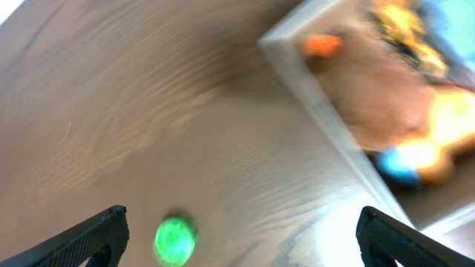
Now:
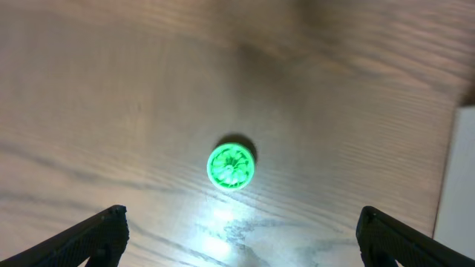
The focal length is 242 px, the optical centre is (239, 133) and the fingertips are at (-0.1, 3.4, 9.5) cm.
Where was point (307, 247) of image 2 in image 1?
[278, 256]
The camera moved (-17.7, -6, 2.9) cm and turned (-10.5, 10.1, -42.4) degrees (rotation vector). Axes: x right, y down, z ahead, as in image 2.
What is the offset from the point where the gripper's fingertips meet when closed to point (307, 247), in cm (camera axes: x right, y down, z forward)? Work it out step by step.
Same point in image 1: (278, 256)
Lens distortion: small
Corrected for the turn = (278, 256) rotated by (10.5, -10.1, 42.4) degrees = (165, 189)
Disparity in x = 165 - 307 = -142 px
Pixels from centre = 165 - 239 = -74 px
Depth = (focal length × move right - pixels from centre × move ahead) / disparity = (242 × (-17.7) - (-74) × 2.9) / (-142) = (-4283.4 - (-214.6)) / (-142) = -4068.8 / (-142) = 28.7 cm
Right of the camera ≈ 8.2 cm
Down from the camera ≈ 13.6 cm
Offset = (right, down, depth) - fingertips = (8.2, 13.6, 28.7) - (-0.1, 3.4, 9.5) = (8.3, 10.2, 19.2) cm
Between the fingers? no
